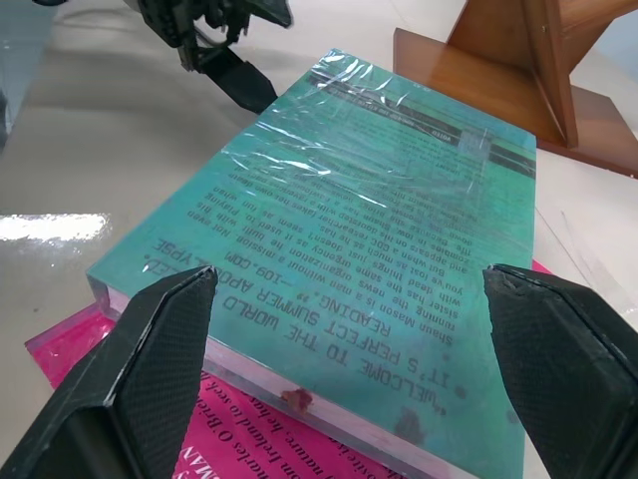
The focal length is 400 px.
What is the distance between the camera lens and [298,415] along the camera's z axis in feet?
0.428

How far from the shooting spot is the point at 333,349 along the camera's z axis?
0.411 ft

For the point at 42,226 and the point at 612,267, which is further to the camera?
the point at 612,267

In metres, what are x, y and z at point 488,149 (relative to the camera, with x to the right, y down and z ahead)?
(0.106, -0.054, 0.235)

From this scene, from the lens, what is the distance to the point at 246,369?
123 mm

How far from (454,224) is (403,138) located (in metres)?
0.064

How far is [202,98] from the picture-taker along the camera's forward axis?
266mm

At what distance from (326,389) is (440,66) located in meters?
0.384

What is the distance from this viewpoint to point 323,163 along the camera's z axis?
18.7 cm

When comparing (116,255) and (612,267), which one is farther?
(612,267)

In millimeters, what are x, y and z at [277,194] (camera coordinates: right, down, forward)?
(-15, -19, 167)

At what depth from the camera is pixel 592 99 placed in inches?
18.12

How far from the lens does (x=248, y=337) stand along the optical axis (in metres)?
0.122

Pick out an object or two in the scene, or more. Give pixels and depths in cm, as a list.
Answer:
- pink book (290, 449): 13.0 cm

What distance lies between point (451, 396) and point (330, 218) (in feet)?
0.264

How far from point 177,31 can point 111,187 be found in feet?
0.323

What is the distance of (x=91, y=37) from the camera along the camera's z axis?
287mm
